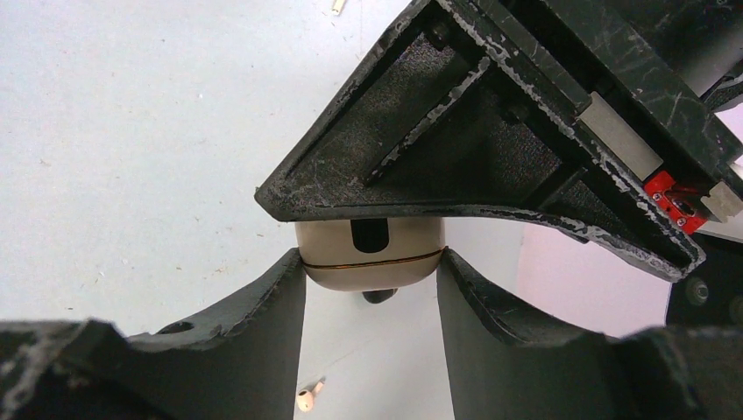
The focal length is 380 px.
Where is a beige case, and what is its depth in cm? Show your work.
Position in the image: (347, 270)
Opposite edges: (303, 257), (440, 252)
Apparent size = √((440 - 303)² + (257 - 252)²) = 137 px
True size ≈ 4.8 cm
Depth = focal length · true size / apparent size = 380 · 4.8 / 137 = 13.3 cm
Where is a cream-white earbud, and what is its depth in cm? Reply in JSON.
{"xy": [305, 395], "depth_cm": 35.1}
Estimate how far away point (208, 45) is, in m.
0.24
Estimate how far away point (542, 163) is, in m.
0.11
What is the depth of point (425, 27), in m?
0.10
